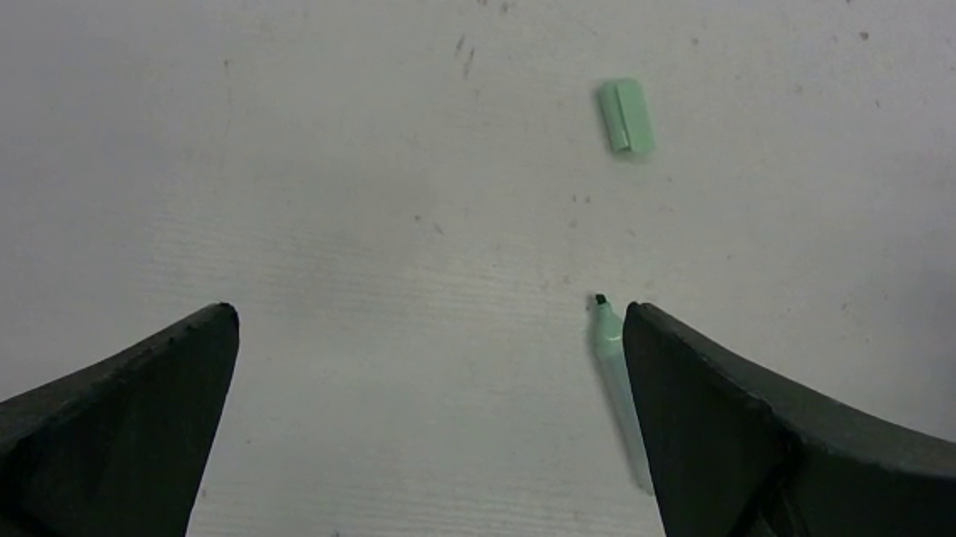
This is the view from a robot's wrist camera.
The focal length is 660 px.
In this wrist-cam shot, is the pale green cap on the left or the right side of the fingers?
A) right
B) left
=> A)
How far forward of the tool tip is the pale green cap, along the tool axis?
A) 20 centimetres
B) 82 centimetres
C) 40 centimetres
D) 167 centimetres
=> A)
